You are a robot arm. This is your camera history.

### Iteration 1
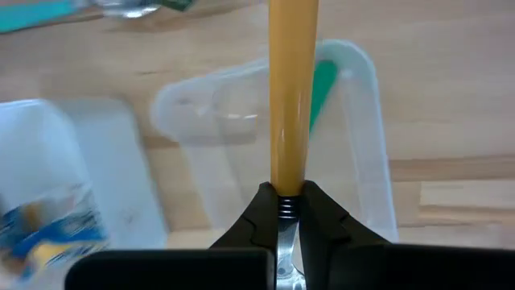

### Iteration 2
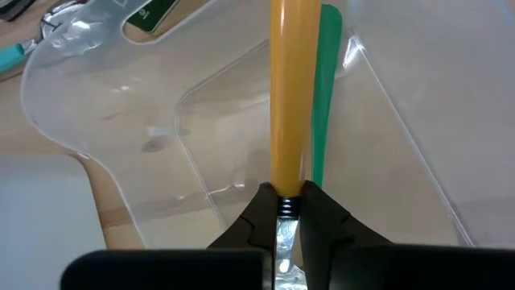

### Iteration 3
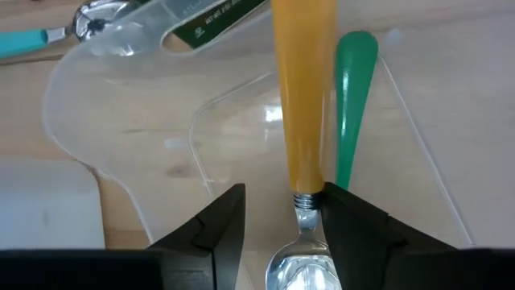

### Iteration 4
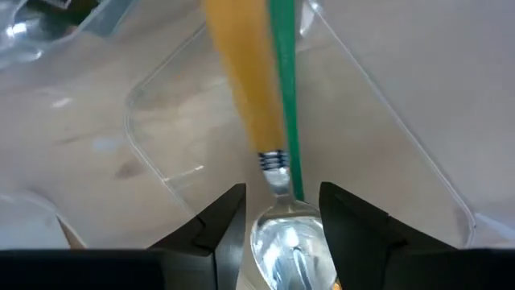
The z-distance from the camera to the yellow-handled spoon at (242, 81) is 12.4 centimeters.
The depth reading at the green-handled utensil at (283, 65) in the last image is 12.8 centimeters.
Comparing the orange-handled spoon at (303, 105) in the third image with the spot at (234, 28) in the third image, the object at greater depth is the spot at (234, 28) in the third image.
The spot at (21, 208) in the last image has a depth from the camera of 16.4 centimeters.
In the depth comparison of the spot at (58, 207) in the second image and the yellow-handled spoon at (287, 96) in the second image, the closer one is the yellow-handled spoon at (287, 96) in the second image.
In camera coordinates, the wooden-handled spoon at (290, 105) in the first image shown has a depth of 9.2 centimeters.
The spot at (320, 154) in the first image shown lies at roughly 24.3 centimeters from the camera.
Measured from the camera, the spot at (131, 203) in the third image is 16.9 centimeters away.
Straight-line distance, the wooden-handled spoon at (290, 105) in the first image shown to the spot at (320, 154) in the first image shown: 15.9 centimeters.
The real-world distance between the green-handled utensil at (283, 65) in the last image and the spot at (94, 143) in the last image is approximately 11.9 centimeters.
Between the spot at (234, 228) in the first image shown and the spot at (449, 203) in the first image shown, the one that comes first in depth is the spot at (234, 228) in the first image shown.
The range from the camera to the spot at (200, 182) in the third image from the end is 16.8 centimeters.
